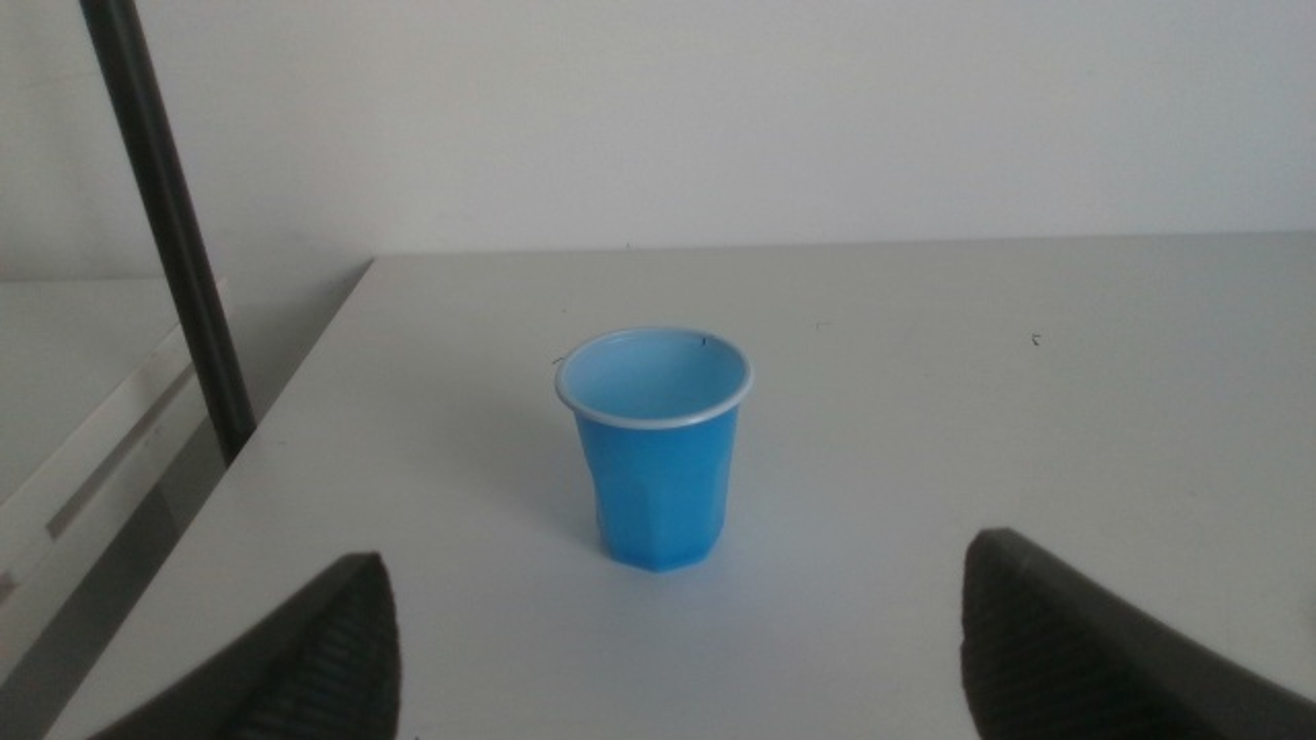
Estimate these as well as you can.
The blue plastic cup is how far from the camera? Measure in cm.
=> 38
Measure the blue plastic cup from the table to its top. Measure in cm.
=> 8
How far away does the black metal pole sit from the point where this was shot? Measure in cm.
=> 37
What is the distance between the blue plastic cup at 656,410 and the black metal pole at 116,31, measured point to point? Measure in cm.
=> 26
